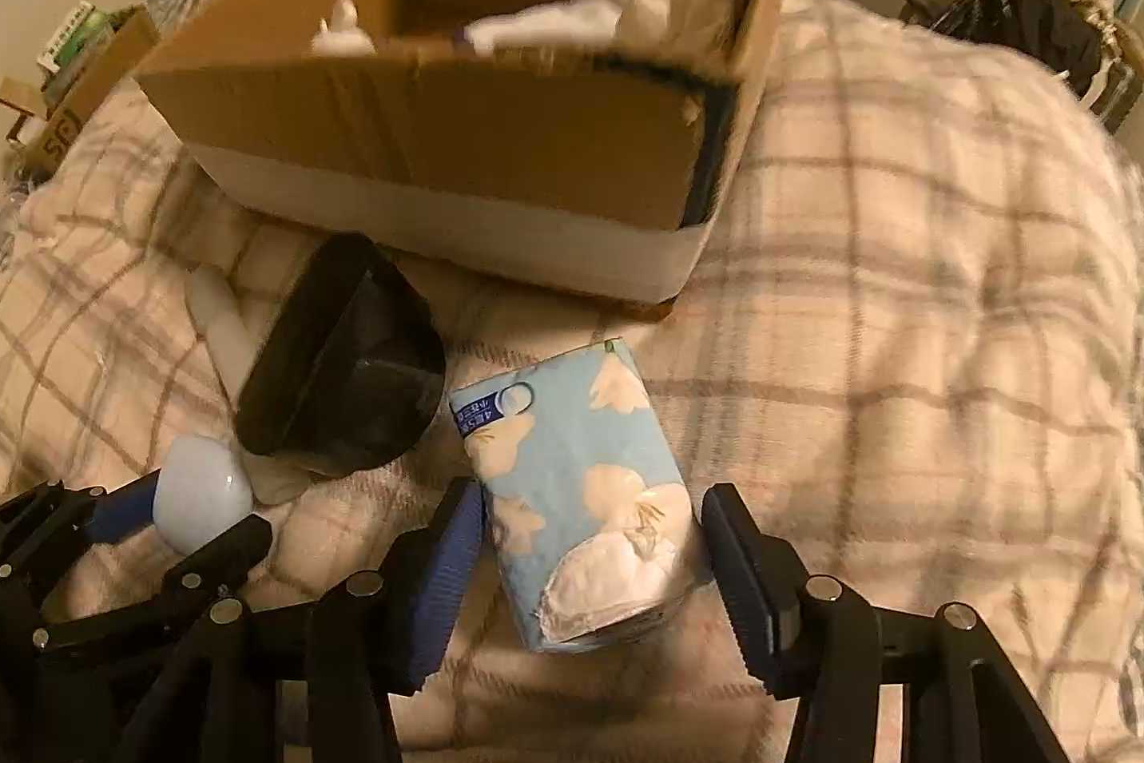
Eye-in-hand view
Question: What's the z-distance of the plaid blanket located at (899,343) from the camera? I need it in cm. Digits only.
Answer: 14.8

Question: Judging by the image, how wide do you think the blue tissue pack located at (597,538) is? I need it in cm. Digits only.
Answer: 4.8

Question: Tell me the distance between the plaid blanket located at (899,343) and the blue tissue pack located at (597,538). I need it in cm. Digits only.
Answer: 12.2

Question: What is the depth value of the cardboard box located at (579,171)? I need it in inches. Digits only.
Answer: 4.1

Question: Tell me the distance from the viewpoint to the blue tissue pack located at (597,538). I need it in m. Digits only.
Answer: 0.108

